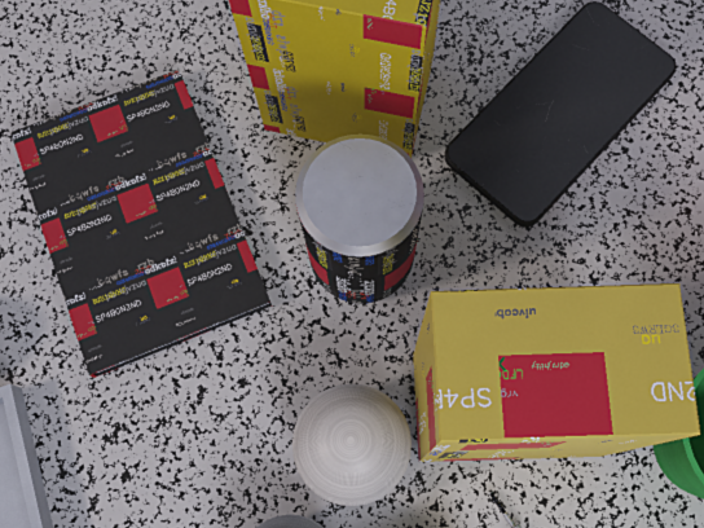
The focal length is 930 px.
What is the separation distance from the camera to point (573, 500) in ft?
1.804

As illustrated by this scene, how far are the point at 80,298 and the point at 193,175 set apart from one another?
10.3cm

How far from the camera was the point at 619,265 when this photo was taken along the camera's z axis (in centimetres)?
58.4

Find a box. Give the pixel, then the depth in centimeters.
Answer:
(551, 373), 39.3 centimeters

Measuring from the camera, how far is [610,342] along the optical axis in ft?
1.300

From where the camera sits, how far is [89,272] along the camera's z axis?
1.893 ft

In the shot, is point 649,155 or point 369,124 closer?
point 369,124

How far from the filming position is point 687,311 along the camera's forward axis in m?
0.576

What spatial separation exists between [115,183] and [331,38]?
199 mm

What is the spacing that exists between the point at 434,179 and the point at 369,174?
135 mm

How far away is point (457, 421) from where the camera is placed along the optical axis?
389 millimetres

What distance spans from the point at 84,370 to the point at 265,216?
0.481ft

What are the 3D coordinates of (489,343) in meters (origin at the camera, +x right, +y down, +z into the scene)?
(0.058, 0.034, 0.397)

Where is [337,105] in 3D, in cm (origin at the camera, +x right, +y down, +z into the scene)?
(-0.9, -9.4, 54.5)

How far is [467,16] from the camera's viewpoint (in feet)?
2.066

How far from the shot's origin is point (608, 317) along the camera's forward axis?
399 mm
